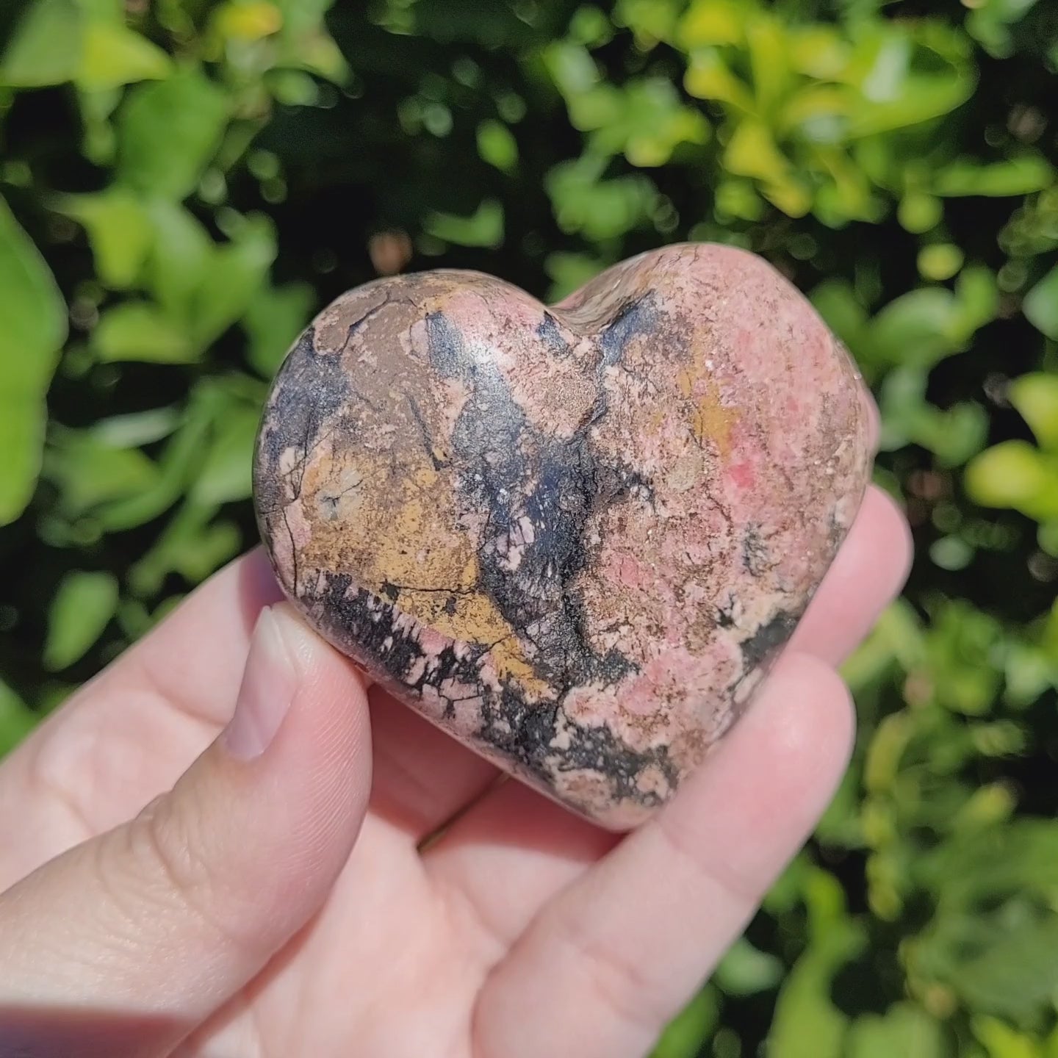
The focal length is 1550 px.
| depth reading for the green leaf @ <170, 134> | 347 mm |
| depth reading for the sunlit leaf @ <119, 57> | 326 mm |
| depth reading for pixel <187, 743> | 401 mm |
| depth reading for pixel <179, 273> | 349 mm |
| depth reading for pixel <558, 729> | 343 mm |
| depth reading for pixel <24, 662> | 404 mm |
| distance the green leaf @ <170, 134> to the sunlit leaf @ <119, 57> | 24 mm |
